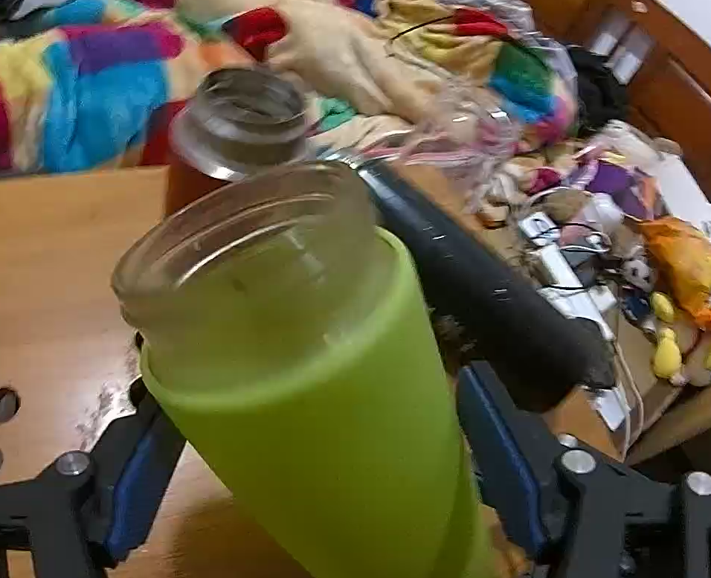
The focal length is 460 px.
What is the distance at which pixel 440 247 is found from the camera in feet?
0.866

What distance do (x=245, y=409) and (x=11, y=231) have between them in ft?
0.785

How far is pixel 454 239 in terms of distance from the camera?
26.6 centimetres

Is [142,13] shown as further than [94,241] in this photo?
Yes

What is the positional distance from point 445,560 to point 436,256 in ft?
0.586

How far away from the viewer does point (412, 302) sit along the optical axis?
88 mm

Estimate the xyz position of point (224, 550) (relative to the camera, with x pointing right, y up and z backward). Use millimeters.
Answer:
(-56, -117, -173)

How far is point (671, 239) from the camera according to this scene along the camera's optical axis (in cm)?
68.3

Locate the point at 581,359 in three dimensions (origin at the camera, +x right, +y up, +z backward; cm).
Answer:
(13.3, -4.3, -24.4)

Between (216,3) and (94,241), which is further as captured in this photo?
(216,3)

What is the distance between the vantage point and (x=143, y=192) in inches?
10.79

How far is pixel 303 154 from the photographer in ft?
0.568

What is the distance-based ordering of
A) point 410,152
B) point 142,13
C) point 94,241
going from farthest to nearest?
point 142,13 → point 410,152 → point 94,241

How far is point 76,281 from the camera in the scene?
0.220 metres

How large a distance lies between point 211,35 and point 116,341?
438 mm

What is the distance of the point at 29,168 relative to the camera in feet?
1.183

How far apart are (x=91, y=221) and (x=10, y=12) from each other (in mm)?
474

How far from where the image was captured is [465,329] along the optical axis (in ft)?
0.862

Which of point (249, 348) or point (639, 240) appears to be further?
point (639, 240)

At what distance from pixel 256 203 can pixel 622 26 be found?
1397mm

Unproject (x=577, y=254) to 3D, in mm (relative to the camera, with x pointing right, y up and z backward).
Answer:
(366, 52, -689)

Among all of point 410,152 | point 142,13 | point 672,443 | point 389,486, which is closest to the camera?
point 389,486

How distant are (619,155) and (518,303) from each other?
0.902m
